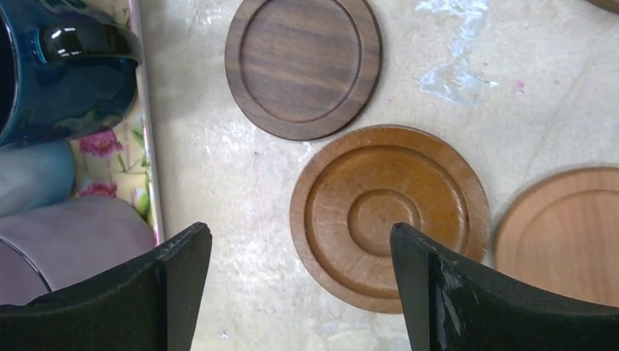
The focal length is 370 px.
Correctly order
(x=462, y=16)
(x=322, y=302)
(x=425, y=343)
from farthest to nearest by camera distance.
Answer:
(x=322, y=302)
(x=462, y=16)
(x=425, y=343)

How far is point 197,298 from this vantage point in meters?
0.129

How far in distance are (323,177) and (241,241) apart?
3.02 inches

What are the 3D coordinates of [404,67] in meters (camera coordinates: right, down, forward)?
(0.050, -0.056, 0.197)

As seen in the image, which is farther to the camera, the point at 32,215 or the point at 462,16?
the point at 32,215

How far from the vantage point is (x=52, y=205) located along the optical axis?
0.745ft

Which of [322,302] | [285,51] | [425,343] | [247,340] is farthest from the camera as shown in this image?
[247,340]

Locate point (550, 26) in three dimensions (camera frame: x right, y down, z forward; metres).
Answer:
(0.113, -0.069, 0.176)

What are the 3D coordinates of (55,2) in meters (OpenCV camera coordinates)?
(-0.123, -0.083, 0.179)

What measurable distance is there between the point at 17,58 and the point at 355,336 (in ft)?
0.761

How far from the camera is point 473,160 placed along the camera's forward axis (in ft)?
0.645

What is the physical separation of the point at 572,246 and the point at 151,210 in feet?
0.797

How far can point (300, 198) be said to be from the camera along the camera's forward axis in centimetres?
21.6

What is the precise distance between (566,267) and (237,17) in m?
0.221

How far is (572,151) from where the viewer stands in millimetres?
183

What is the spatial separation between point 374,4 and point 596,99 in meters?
0.116

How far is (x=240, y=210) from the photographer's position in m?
0.241

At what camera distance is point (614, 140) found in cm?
17.8

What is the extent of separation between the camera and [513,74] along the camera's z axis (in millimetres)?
184

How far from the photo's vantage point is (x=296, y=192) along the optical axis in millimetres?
215

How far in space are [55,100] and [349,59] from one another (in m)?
0.148

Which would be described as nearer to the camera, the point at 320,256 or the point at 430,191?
the point at 430,191

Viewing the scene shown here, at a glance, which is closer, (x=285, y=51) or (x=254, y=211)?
(x=285, y=51)
